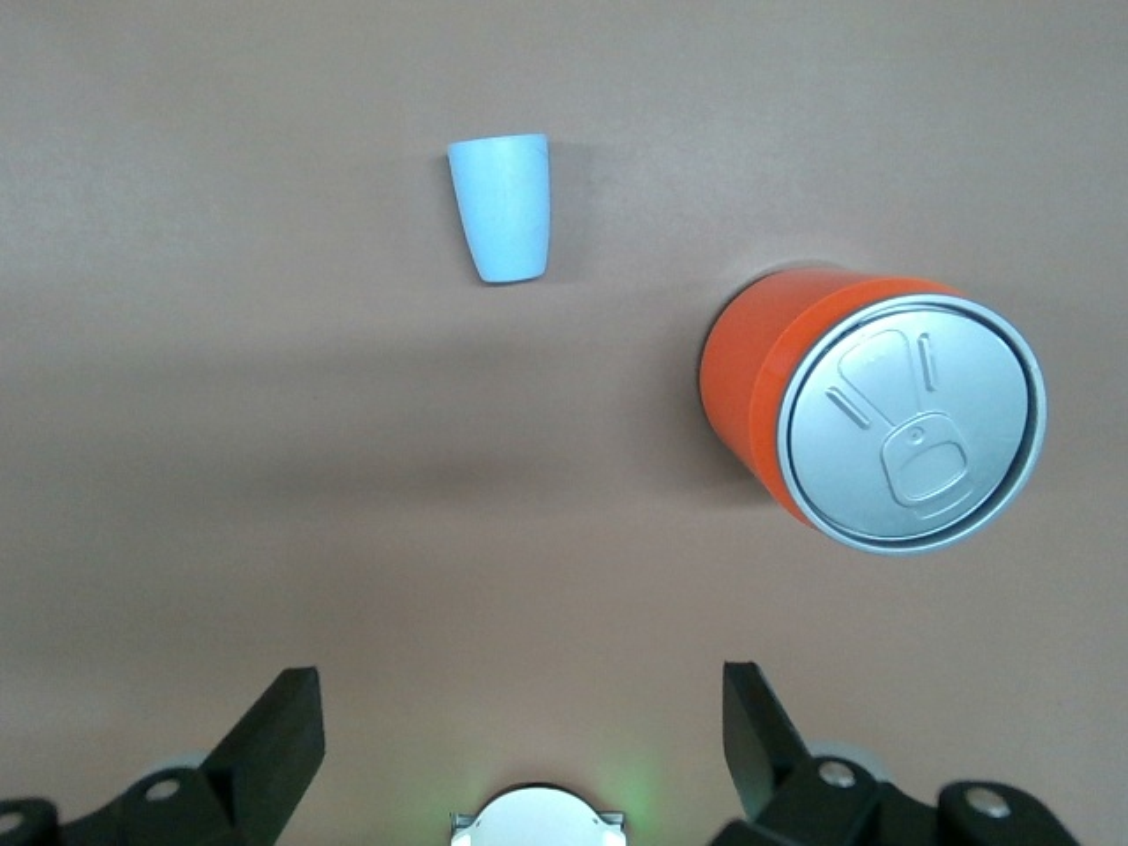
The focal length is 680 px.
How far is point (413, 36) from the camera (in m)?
0.541
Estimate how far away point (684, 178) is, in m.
0.568
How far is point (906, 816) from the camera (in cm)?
10.1
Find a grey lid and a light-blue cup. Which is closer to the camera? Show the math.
Grey lid: at (913, 409), depth ≈ 40.9 cm
Light-blue cup: at (499, 175), depth ≈ 50.7 cm
Compare the depths: 40.9 < 50.7
Answer: grey lid
